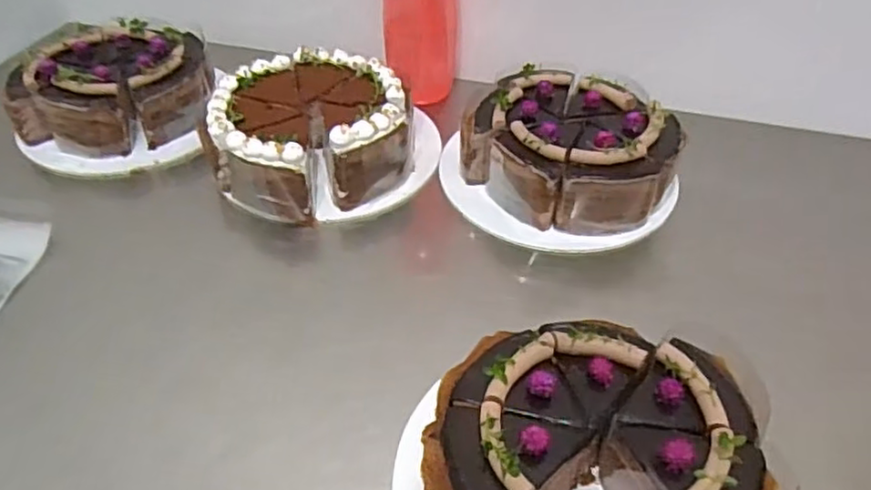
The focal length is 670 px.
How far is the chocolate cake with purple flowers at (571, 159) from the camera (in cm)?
58.2
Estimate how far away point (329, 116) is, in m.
0.569
